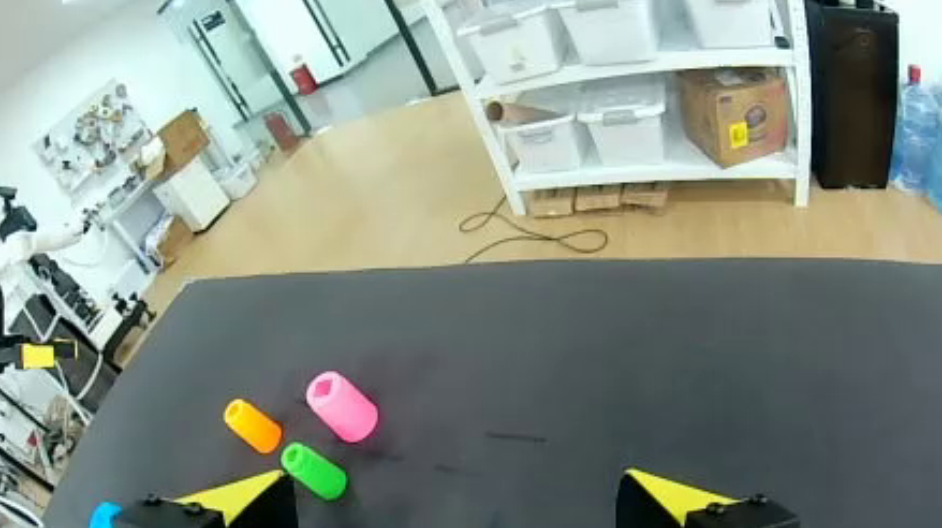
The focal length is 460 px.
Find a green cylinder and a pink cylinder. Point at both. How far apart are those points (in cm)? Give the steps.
Green cylinder: at (316, 473), depth ≈ 31.6 cm
Pink cylinder: at (331, 393), depth ≈ 33.8 cm
Gap across the image ≈ 5.9 cm
Depth gap = 33.8 - 31.6 = 2.2 cm
Distance = √(gap across the image² + depth gap²) = √(5.9² + 2.2²) = 6.3 cm
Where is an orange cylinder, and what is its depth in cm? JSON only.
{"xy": [245, 419], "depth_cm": 37.1}
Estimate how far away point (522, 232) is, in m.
1.695
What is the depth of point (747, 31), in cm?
89.0
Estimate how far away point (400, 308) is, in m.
0.465
